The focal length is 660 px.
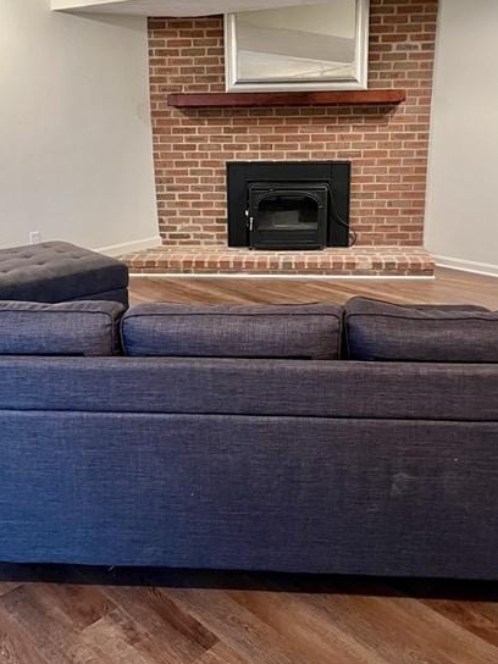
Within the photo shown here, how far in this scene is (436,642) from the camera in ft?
5.87

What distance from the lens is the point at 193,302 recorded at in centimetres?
452

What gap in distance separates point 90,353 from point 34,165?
11.3ft

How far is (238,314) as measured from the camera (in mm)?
1792

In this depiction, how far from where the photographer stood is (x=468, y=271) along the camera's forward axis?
17.5 ft

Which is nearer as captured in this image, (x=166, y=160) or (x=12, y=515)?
(x=12, y=515)

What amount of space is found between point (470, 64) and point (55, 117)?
3171 mm

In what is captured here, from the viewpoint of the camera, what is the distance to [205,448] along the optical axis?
1740 mm

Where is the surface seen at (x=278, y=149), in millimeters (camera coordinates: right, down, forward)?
(249, -1521, 5391)

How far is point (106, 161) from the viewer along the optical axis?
5.23 meters

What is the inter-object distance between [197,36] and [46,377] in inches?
169

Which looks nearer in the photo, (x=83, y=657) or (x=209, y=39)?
(x=83, y=657)

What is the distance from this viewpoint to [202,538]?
6.05ft

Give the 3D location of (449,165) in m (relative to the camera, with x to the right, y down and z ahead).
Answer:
(1.61, -1.34, 5.21)

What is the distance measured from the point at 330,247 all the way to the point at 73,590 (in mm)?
4000

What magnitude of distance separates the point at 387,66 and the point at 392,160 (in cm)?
73

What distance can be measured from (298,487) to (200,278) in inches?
141

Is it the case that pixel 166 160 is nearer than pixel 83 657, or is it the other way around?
pixel 83 657

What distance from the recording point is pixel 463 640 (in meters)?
1.80

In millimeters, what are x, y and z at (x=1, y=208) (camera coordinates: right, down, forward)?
(-1763, -885, 4641)

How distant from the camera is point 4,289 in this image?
131 inches
